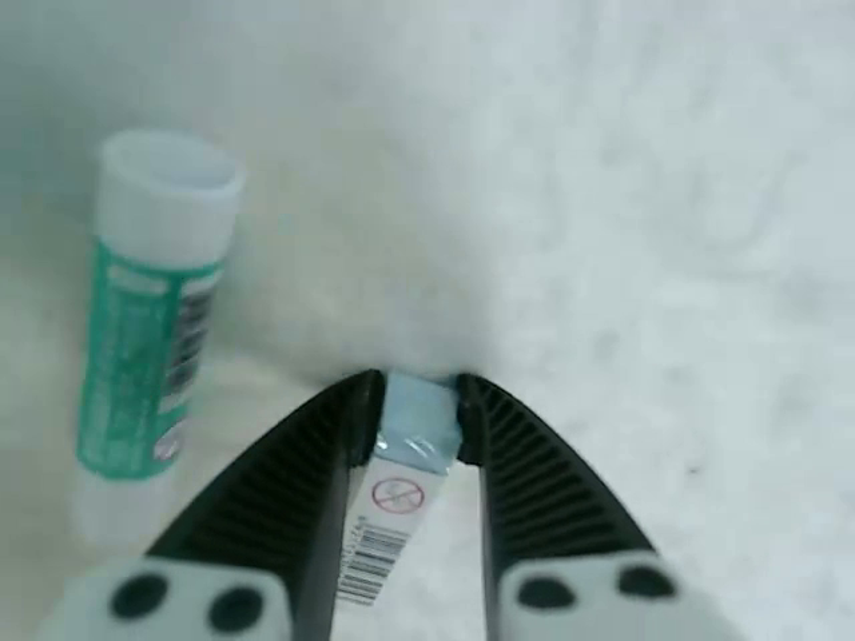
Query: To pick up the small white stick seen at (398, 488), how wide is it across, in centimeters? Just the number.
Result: 2
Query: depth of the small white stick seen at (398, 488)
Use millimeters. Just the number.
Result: 137
